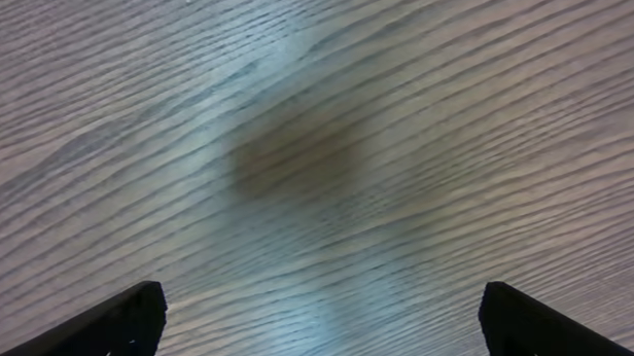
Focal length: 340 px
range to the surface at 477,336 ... 25 cm
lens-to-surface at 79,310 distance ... 22 cm
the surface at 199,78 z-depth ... 19 cm
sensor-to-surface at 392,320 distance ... 24 cm
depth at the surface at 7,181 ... 19 cm
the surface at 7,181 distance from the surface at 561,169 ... 34 cm
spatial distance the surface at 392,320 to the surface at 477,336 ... 7 cm
